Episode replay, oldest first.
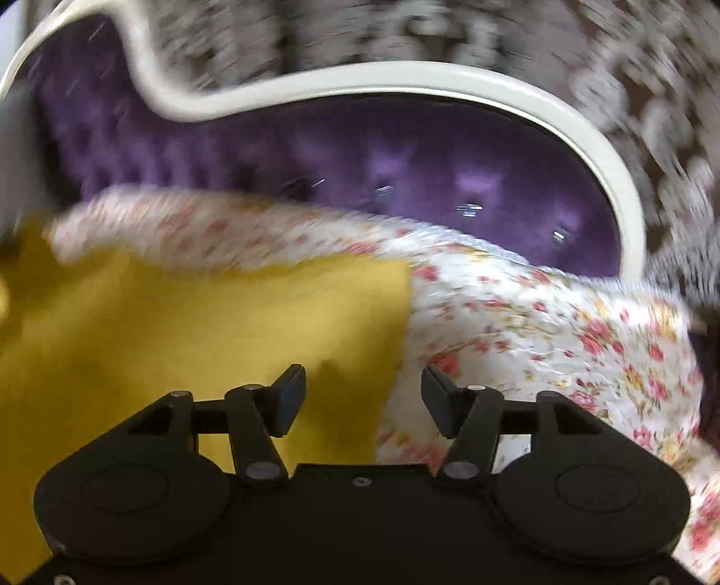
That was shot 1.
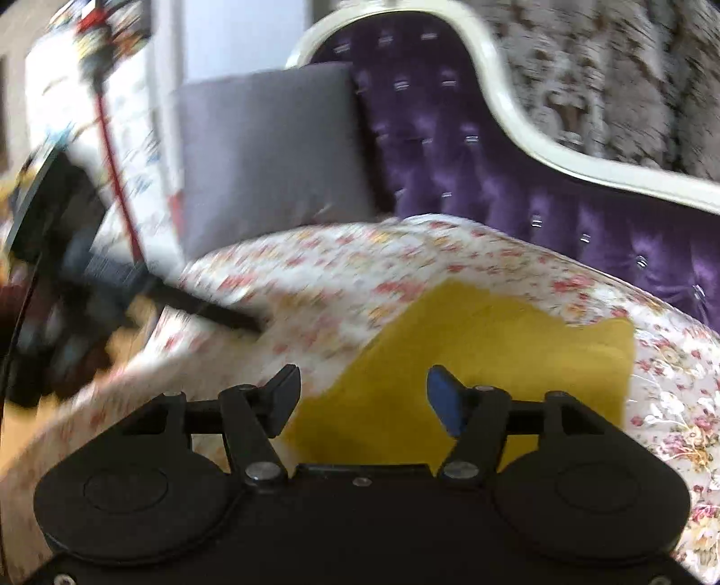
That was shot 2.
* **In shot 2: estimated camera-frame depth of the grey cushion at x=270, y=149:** 53.5 cm
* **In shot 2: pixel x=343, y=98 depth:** 57.8 cm
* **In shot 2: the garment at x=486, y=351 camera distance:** 28.4 cm
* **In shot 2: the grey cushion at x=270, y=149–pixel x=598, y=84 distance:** 58.4 cm
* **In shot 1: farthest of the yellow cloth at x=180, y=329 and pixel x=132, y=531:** the yellow cloth at x=180, y=329
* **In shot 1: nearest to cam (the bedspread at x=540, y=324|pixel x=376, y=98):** the bedspread at x=540, y=324
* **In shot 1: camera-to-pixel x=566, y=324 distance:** 27.6 cm
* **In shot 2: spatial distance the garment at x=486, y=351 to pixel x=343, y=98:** 54.8 cm
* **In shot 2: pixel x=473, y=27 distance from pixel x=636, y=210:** 46.8 cm
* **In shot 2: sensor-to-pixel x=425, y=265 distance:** 46.0 cm
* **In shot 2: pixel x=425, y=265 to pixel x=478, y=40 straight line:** 47.7 cm
